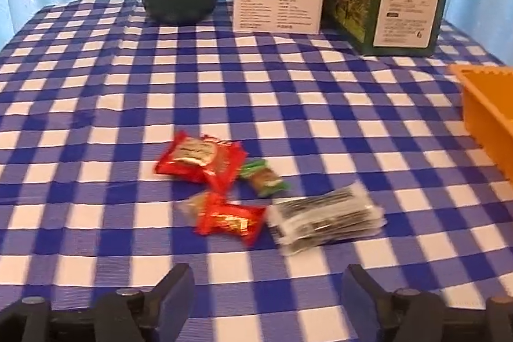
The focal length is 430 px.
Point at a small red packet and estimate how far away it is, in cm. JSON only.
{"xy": [209, 160], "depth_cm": 35.2}
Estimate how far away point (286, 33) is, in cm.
63.3
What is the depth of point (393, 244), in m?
0.331
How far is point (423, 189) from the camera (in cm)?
38.6
